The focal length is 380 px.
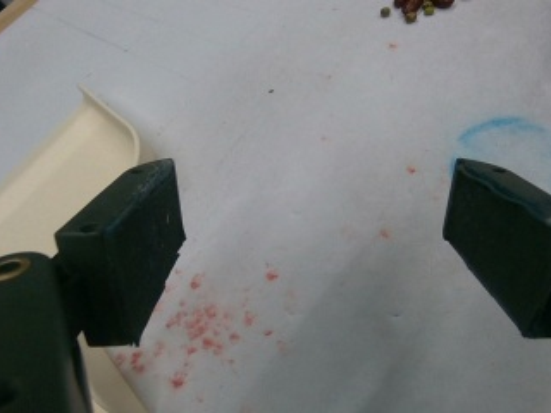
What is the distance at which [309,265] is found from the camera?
0.468 feet

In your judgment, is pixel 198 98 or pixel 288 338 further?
pixel 198 98

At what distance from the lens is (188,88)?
21.4 centimetres

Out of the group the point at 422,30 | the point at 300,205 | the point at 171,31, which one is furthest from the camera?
the point at 171,31

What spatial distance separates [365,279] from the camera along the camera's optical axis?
133 mm

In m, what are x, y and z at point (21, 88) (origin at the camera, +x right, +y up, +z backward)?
(-0.180, 0.084, -0.273)

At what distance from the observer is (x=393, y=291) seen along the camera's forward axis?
0.420ft

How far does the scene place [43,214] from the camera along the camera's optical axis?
0.202 meters

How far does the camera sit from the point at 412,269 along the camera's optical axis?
129 millimetres

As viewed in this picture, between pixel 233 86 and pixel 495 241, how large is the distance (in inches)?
6.19

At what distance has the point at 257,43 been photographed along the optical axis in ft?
0.699

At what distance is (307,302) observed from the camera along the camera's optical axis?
0.136 m

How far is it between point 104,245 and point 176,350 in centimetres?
8.7

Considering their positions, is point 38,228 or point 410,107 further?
point 38,228

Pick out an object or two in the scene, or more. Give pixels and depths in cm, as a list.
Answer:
- cream dustpan (24,184): 21.6 cm

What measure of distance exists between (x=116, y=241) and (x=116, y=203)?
12 millimetres

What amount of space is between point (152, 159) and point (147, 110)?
4.2cm

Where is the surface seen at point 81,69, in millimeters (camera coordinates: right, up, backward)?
(-131, 93, -259)
